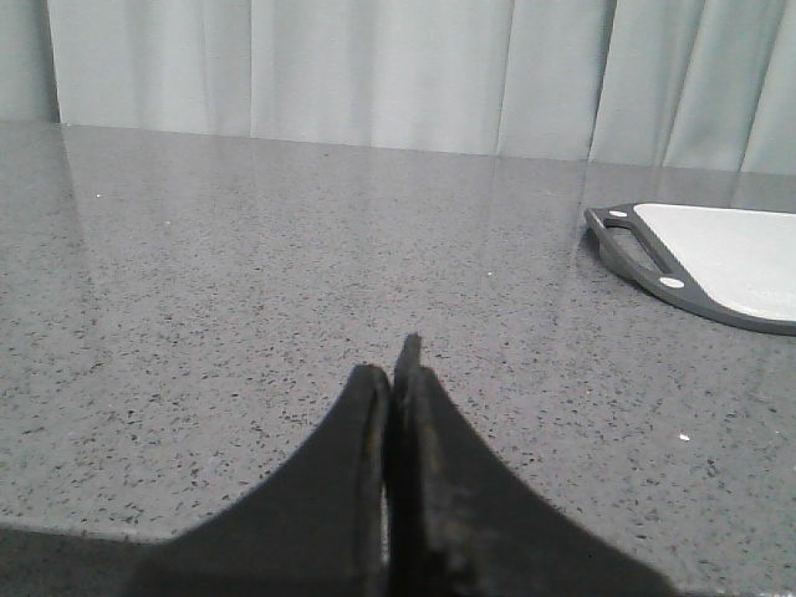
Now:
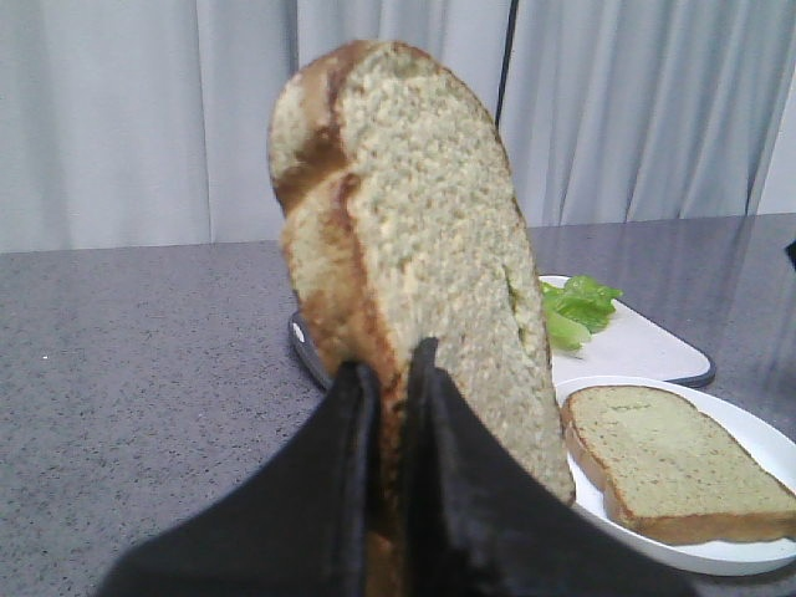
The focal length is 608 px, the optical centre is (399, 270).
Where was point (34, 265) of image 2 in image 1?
[340, 154]
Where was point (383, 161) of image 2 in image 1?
out of view
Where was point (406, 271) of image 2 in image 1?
out of view
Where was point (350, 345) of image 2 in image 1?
moved
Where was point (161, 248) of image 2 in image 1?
[448, 154]
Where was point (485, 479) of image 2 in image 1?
on the gripper
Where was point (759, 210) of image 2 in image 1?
out of view
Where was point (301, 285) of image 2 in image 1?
moved
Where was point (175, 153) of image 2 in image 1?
[477, 57]
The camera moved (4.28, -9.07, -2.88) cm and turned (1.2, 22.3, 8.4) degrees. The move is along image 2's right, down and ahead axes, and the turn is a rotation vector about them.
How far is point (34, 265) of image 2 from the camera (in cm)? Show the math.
Same point in image 1: (340, 154)
Lens distortion: small
With the camera's turn undone = (340, 154) rotated by (-1.2, -22.3, -8.4) degrees = (61, 183)
Disparity in y = 183 - 265 = -82 px
Pixels from centre = 183 - 270 = -87 px
Depth = (focal length * move down - pixels from centre * move ahead) / disparity = (608 * (-9.07) - (-87) * (-2.88)) / (-82) = (-5514.56 - 250.56) / (-82) = -5765.12 / (-82) = 70.3 cm
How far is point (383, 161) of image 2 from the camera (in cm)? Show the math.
Same point in image 1: out of view, so can't triangulate
Depth by eye ~ 12.6 cm
